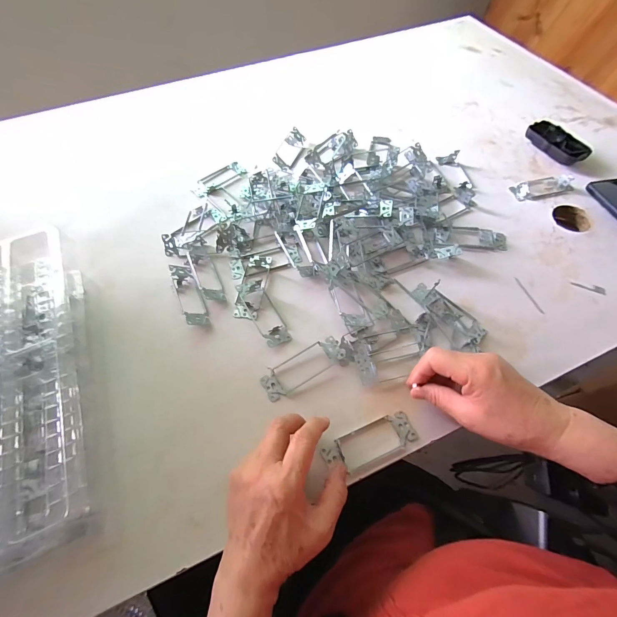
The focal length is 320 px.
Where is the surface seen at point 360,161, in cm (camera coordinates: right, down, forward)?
(9.6, -27.3, 59.9)

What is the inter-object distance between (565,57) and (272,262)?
1.44m

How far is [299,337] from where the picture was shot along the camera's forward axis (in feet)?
1.40

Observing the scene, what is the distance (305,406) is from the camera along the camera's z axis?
387 mm

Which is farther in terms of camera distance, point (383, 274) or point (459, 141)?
point (459, 141)

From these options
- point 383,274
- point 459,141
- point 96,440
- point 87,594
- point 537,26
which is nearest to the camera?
point 87,594

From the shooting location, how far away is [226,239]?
19.36 inches

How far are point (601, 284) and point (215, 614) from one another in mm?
597

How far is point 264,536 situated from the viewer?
273 millimetres

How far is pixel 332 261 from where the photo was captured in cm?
44.6

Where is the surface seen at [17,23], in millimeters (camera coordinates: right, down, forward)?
(-939, -920, 1041)

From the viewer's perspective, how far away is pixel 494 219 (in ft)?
1.70

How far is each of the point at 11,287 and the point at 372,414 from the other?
1.459ft

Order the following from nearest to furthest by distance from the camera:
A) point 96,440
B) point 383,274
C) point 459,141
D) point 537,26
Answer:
point 96,440 < point 383,274 < point 459,141 < point 537,26

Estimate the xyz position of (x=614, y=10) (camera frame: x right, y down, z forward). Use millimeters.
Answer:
(969, -944, 1021)

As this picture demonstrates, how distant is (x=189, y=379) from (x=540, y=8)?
5.532 feet

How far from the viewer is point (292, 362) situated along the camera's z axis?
0.41 meters

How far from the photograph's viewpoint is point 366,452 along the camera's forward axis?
0.36m

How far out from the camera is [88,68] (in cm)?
123.1

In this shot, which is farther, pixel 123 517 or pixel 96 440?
pixel 96 440

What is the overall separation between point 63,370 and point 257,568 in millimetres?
263

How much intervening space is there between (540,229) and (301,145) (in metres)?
0.44

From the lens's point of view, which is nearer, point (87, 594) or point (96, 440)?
point (87, 594)
